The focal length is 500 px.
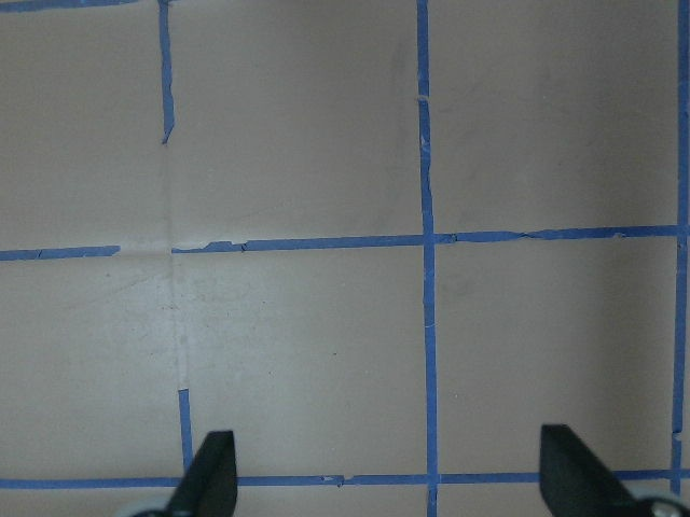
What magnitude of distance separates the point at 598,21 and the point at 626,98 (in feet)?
0.249

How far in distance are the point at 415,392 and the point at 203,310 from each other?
22.6cm

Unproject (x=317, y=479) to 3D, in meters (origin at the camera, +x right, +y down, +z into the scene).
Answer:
(-0.030, 0.225, 0.509)

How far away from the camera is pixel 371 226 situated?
1.594 feet

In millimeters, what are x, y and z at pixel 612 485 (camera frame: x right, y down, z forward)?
(59, 51, 112)

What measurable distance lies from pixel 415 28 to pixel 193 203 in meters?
0.269

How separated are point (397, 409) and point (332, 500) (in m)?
0.116

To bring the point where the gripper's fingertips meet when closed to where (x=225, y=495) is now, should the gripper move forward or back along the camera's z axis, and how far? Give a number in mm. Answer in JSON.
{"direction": "back", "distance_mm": 26}

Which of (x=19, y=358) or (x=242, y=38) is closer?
(x=242, y=38)

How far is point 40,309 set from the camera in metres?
0.506

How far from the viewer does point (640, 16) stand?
18.08 inches

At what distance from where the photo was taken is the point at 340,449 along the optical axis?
1.659 feet

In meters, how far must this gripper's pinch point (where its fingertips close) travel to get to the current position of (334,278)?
0.334

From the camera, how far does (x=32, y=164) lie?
49.4 cm

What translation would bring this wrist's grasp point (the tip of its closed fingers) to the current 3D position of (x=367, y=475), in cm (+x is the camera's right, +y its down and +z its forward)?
(0.8, 16.2, 34.7)

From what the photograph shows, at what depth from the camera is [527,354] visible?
1.608ft

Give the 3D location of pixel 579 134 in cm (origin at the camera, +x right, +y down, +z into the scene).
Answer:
(21.8, -11.7, 47.1)

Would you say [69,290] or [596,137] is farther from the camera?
[69,290]

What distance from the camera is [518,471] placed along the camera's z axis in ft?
1.641

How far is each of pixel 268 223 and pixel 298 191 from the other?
4.3cm

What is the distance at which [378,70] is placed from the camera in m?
0.473

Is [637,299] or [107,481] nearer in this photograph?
[637,299]

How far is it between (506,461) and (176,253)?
388 mm

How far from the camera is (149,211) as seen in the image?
19.42 inches

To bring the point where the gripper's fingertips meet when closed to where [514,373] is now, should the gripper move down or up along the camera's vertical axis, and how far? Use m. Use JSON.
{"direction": "down", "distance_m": 0.055}
